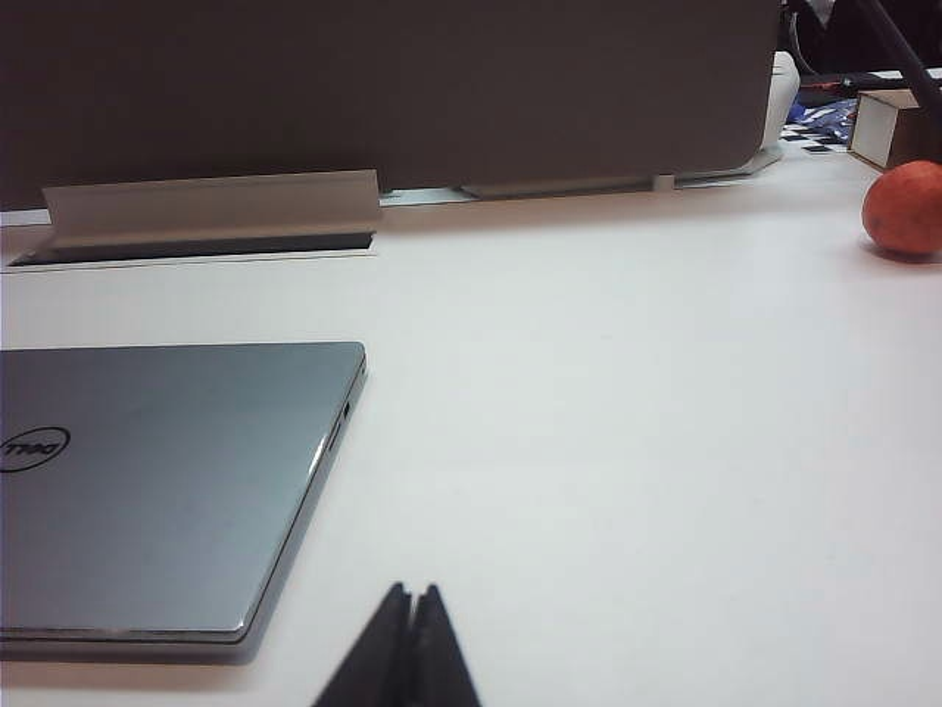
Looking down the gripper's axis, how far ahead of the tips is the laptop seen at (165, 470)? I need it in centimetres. 19.5 centimetres
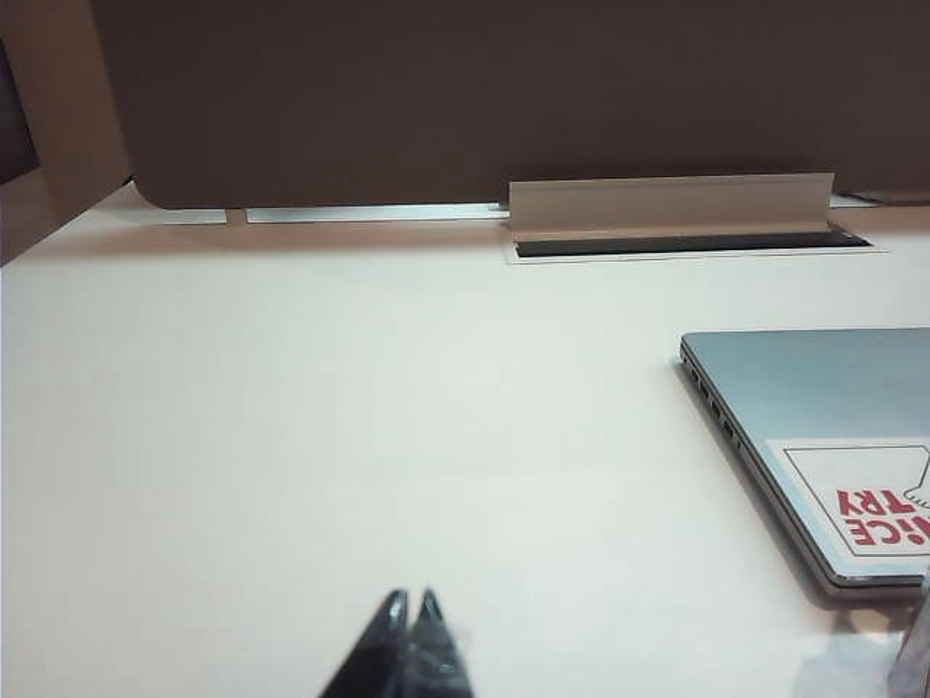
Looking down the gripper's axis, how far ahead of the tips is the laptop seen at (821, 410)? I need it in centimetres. 25.8 centimetres
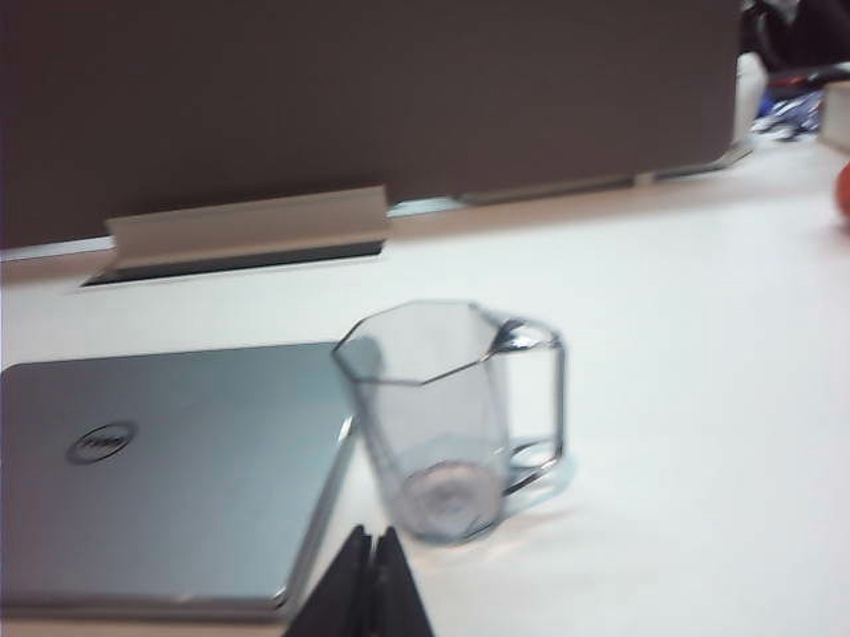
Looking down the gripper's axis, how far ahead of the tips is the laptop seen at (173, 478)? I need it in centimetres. 18.3 centimetres
